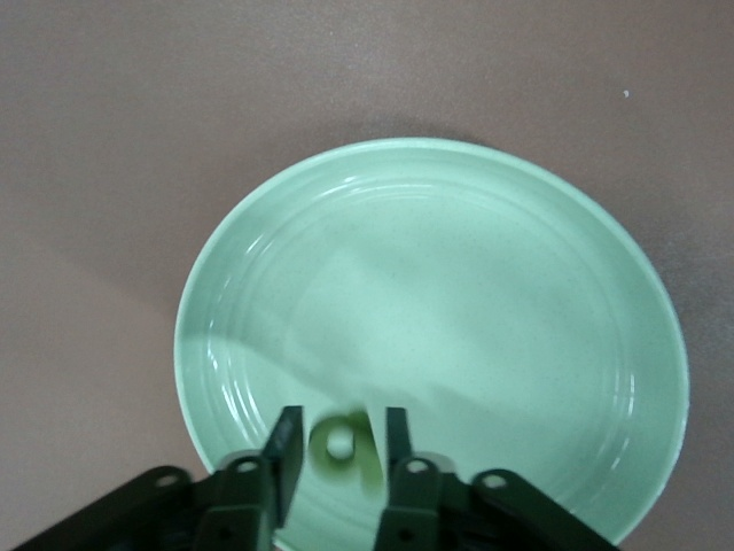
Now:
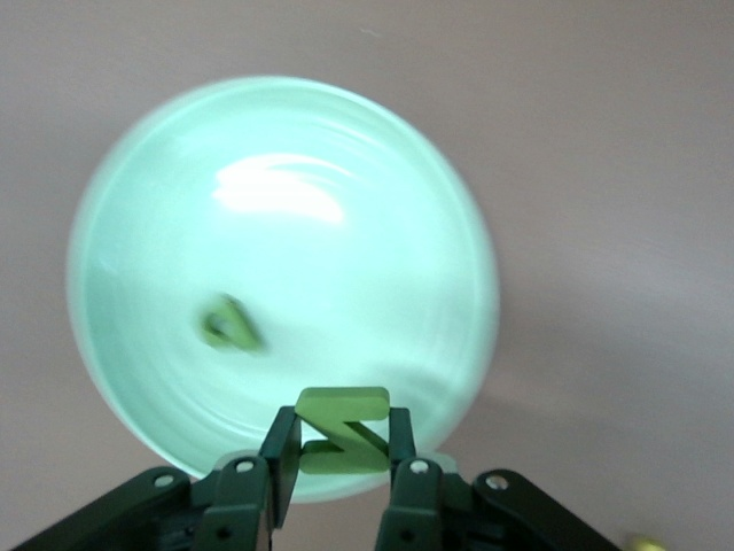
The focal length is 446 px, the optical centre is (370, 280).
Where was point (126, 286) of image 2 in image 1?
[236, 325]
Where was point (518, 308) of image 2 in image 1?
[677, 473]
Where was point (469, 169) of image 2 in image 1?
[687, 309]
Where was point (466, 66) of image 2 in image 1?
out of view
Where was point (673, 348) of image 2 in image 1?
out of view
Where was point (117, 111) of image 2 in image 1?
[266, 111]
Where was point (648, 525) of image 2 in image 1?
out of view
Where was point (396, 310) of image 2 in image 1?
[535, 438]
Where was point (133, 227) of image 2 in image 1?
[258, 265]
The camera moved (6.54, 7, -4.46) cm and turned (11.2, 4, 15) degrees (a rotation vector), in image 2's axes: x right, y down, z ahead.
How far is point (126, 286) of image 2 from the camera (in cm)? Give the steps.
Match in image 1: (236, 325)
Lens distortion: small
Without the rotation = (236, 325) rotated by (-11.2, -4, -15) degrees = (224, 458)
Disparity in y = 458 - 286 = 172 px
Pixels from centre = 458 - 280 = 178 px
Depth = (focal length * move down - pixels from centre * move ahead) / disparity = (446 * 7 - 178 * (-4.46)) / 172 = (3122 - (-793.88)) / 172 = 3915.88 / 172 = 22.8 cm
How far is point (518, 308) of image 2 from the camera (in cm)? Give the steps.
Match in image 1: (677, 473)
Lens distortion: small
Without the rotation = (677, 473) rotated by (-11.2, -4, -15) degrees = (710, 483)
Disparity in x = 710 - 518 = 192 px
Pixels from centre = 710 - 370 = 340 px
Depth = (focal length * move right - pixels from centre * move ahead) / disparity = (446 * 6.54 - 340 * (-4.46)) / 192 = (2916.84 - (-1516.4)) / 192 = 4433.24 / 192 = 23.1 cm
